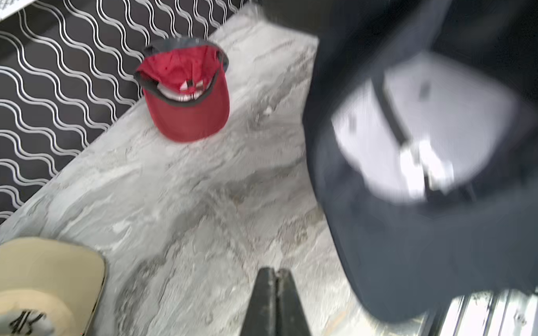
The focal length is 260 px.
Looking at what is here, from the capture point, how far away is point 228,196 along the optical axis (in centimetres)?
50.1

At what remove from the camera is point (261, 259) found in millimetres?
445

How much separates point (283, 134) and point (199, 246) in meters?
0.251

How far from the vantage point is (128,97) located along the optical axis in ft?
2.133

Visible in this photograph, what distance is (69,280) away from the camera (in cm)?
45.8

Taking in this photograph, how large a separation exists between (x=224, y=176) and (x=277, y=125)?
14.9 centimetres

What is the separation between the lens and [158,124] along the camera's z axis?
535 mm

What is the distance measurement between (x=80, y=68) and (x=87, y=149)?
0.556 ft

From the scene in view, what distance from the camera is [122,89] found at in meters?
0.630

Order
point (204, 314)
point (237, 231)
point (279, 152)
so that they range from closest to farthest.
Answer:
point (204, 314), point (237, 231), point (279, 152)

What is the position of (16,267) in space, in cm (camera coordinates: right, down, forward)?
(-39.7, 14.5, 44.7)

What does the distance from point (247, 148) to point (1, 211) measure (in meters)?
0.515

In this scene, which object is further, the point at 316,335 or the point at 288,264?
the point at 288,264

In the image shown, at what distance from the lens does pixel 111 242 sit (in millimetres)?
499

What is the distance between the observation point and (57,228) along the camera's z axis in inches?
20.85

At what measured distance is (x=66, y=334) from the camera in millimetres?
411

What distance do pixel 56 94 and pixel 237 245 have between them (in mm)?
463

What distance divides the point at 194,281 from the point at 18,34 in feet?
1.624

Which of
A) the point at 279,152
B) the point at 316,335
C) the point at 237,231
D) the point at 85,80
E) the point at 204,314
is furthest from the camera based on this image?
the point at 85,80

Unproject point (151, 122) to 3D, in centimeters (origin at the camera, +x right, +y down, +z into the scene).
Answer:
(-27.4, -10.2, 61.4)

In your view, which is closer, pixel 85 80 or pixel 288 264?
pixel 288 264

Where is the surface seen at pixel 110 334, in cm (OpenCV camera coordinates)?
(-23.8, 23.1, 43.6)

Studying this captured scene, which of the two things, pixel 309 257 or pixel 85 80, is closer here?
pixel 309 257
